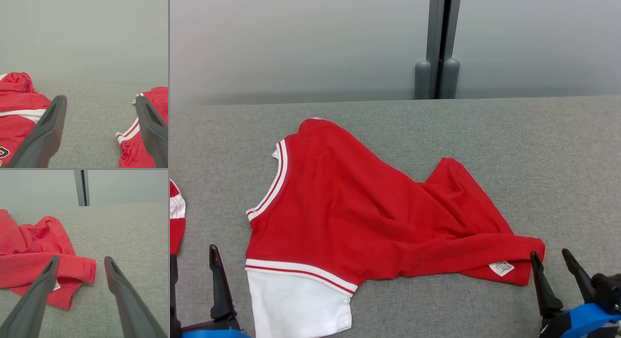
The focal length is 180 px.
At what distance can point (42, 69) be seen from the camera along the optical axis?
2.866 ft

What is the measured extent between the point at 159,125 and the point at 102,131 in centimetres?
21.6

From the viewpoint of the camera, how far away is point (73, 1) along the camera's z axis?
69.4 cm

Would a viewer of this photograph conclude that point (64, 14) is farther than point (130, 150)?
Yes

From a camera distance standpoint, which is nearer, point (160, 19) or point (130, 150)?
point (130, 150)

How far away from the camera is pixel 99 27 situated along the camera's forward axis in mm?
702

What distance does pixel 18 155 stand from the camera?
69mm

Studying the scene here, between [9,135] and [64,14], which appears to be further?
[64,14]

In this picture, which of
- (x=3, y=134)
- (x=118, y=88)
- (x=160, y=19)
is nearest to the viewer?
(x=3, y=134)

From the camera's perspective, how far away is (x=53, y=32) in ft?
2.542

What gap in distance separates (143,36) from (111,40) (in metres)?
0.123

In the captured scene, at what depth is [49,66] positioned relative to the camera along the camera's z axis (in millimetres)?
853

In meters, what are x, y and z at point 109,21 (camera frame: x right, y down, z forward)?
(0.098, -0.235, 0.680)

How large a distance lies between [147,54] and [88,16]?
27.0 centimetres

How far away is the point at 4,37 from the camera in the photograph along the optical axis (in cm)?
86.5

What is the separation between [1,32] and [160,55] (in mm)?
701

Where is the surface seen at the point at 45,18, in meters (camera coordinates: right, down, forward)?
(-0.154, -0.265, 0.760)

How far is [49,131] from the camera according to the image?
0.261 feet

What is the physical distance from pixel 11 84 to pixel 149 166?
26.6cm

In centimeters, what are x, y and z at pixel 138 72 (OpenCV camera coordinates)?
(22.4, -4.5, 72.3)

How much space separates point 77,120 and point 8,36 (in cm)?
68.5

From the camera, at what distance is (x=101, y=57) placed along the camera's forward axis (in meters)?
0.750

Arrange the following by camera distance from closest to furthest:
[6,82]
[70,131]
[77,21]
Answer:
[70,131]
[6,82]
[77,21]
